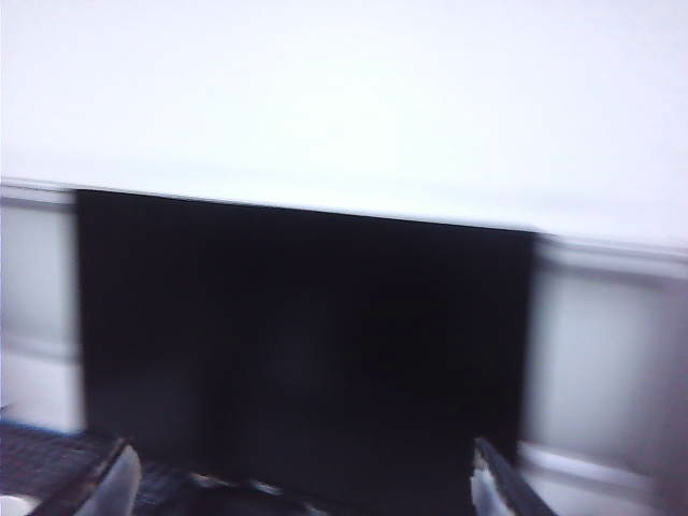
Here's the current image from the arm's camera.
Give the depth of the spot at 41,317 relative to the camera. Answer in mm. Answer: 883
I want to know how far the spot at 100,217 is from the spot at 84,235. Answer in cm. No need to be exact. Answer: 3
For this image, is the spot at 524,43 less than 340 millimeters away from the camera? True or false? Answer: False.
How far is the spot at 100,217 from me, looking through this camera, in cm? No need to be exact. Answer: 57
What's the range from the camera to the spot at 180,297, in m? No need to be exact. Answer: 0.55
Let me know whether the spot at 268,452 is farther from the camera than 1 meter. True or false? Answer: False.
